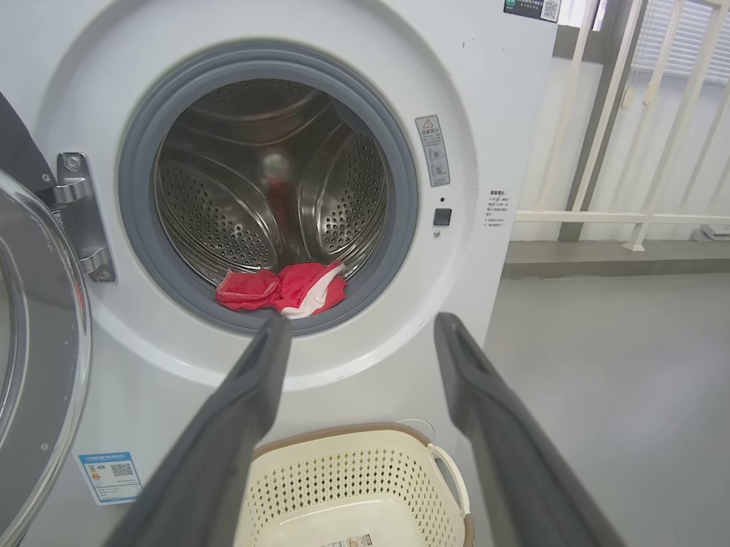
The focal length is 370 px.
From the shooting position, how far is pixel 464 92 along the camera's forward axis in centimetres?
41.2

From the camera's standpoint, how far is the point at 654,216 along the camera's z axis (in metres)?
1.691

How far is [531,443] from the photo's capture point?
0.064m

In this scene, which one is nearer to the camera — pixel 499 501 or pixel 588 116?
pixel 499 501

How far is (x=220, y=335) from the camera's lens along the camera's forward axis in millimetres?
487

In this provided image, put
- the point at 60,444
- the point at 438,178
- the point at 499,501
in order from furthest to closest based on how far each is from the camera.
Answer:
1. the point at 438,178
2. the point at 60,444
3. the point at 499,501

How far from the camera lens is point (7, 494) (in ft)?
0.816

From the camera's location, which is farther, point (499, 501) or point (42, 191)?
point (42, 191)

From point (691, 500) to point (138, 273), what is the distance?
0.986 m

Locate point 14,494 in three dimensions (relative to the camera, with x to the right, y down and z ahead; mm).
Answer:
(-260, 164, 248)

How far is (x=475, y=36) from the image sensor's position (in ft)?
1.289

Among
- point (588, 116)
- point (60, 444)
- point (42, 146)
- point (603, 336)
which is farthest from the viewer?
point (588, 116)

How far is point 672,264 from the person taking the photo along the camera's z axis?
161.8 centimetres

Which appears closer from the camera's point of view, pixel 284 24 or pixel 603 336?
pixel 284 24

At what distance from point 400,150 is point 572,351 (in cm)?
92.4

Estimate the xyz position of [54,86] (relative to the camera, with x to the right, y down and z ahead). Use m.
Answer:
(-0.287, -0.174, 0.332)

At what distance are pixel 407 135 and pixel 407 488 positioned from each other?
1.766 ft

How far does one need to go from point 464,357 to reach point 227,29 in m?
0.404

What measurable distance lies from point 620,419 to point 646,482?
0.172 meters

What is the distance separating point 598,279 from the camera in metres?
1.561

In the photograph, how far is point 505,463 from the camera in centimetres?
6.3

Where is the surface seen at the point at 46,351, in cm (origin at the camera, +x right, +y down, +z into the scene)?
(-25.4, 6.2, 28.1)

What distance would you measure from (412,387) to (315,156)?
483 millimetres
